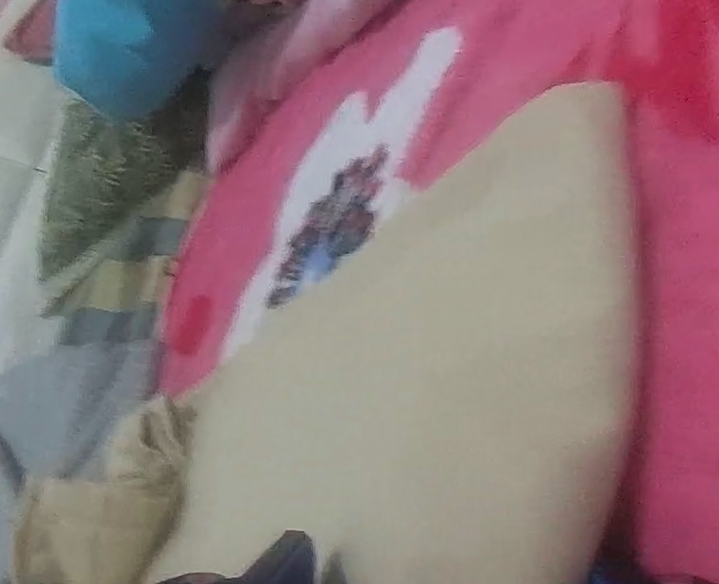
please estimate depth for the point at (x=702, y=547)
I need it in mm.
Around 108 mm

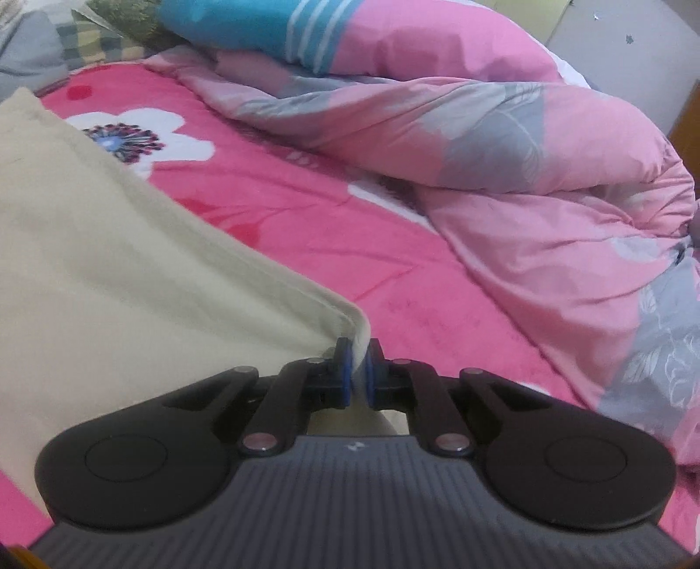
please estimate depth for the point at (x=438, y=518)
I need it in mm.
Around 36 mm

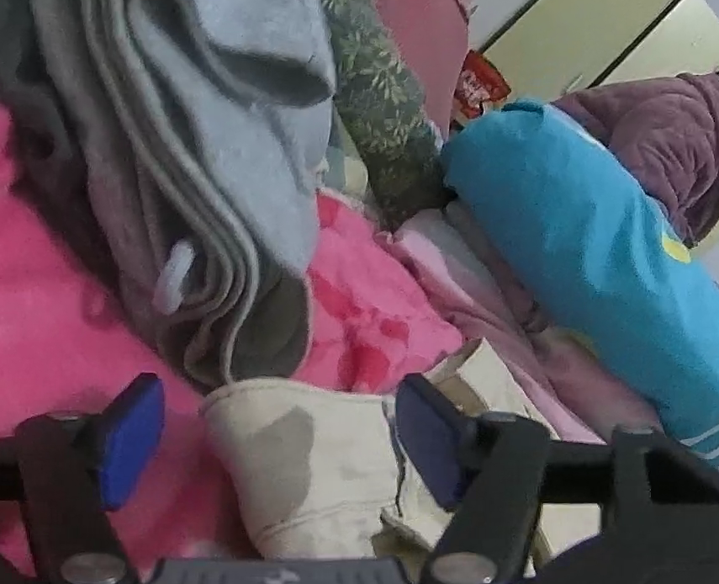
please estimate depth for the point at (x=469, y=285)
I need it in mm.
Around 599 mm

